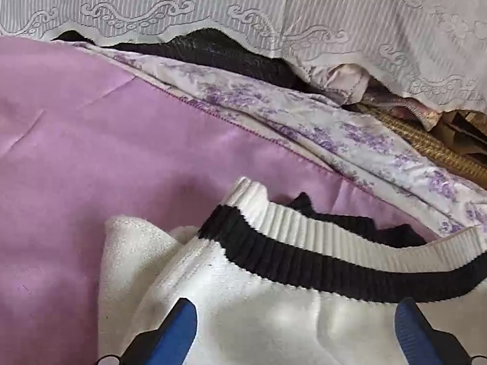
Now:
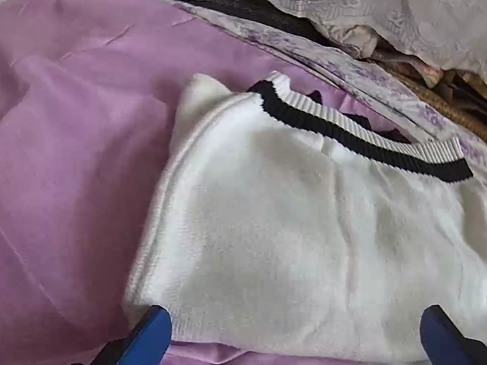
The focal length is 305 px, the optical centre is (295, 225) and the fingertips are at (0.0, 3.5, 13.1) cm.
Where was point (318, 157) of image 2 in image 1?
[313, 344]
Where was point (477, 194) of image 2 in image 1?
out of view
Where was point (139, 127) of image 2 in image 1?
[47, 335]
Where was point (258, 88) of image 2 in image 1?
[217, 225]
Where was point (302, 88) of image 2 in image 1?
[282, 188]
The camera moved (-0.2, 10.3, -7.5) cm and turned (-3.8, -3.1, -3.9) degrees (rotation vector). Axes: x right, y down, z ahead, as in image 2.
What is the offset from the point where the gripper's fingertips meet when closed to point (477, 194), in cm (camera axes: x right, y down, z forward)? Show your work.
Same point in image 1: out of view, so can't triangulate
Estimated depth ≈ 28.9 cm
Right of the camera ≈ 19.9 cm
Down from the camera ≈ -3.3 cm
From the fingertips = (right, down, depth) − fingertips = (19.9, -3.3, 28.9) − (0.0, 3.5, 13.1) = (19.9, -6.8, 15.8) cm
Between the fingers? no
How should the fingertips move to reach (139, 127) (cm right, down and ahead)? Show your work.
Same point in image 1: (47, 335)
Lens distortion: too large to triangulate
Estimated depth ≈ 18.2 cm
Right of the camera ≈ -10.8 cm
Down from the camera ≈ -6.7 cm
From the fingertips = (right, down, depth) − fingertips = (-10.8, -6.7, 18.2) − (0.0, 3.5, 13.1) = (-10.8, -10.2, 5.1) cm
Between the fingers? no
